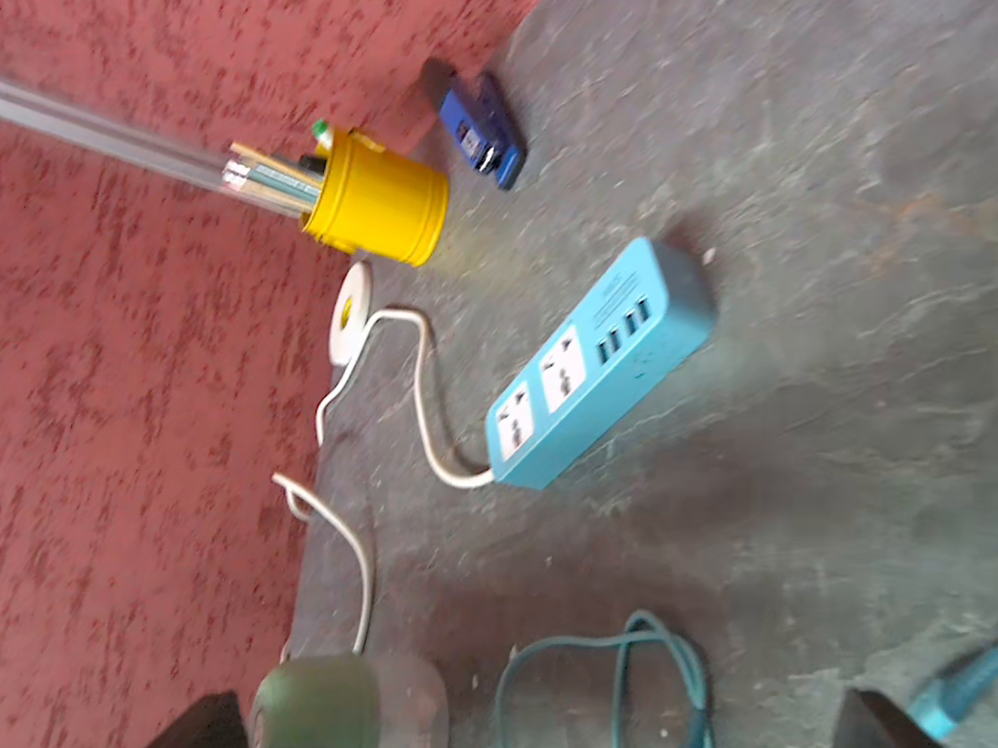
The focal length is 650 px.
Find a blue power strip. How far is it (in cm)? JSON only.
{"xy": [640, 322], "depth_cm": 29.9}
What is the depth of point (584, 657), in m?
0.331
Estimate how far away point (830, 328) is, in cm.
25.0
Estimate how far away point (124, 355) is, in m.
0.793
